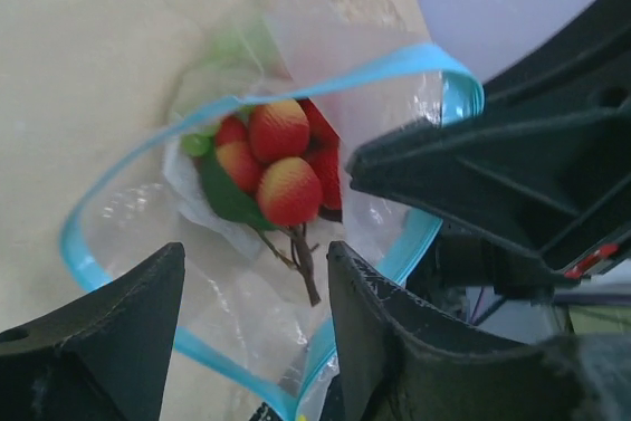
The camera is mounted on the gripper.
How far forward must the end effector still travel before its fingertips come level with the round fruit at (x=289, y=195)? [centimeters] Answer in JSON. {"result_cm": 7.6}
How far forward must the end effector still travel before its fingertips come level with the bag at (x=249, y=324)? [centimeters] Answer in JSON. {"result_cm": 5.3}
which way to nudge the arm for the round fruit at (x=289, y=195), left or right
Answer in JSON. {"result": "right"}
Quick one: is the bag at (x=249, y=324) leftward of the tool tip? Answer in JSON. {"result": true}
